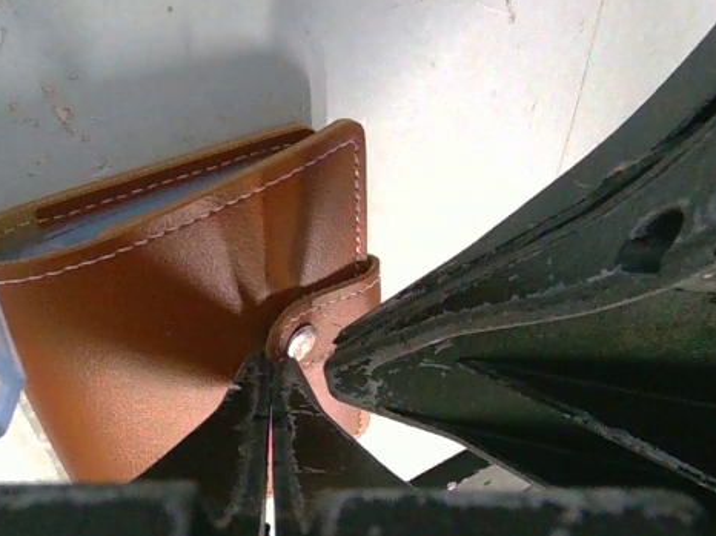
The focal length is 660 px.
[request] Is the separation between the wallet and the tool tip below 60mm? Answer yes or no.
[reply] Yes
